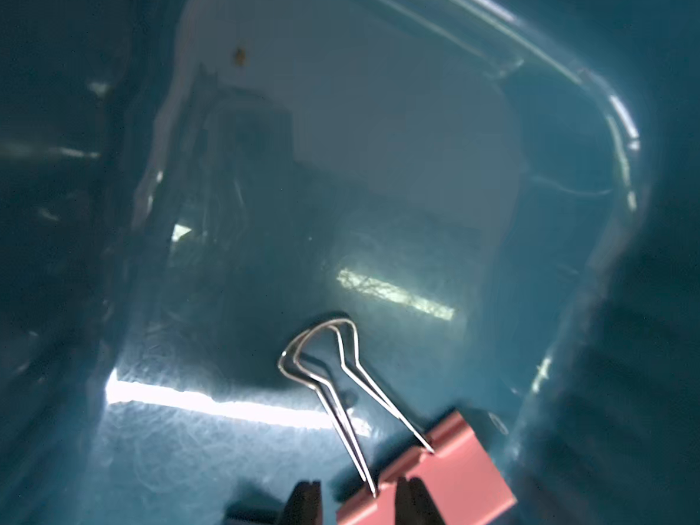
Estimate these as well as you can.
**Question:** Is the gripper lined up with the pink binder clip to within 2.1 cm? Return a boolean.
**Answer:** false

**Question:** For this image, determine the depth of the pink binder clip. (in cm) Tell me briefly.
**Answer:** It's about 12.1 cm away.

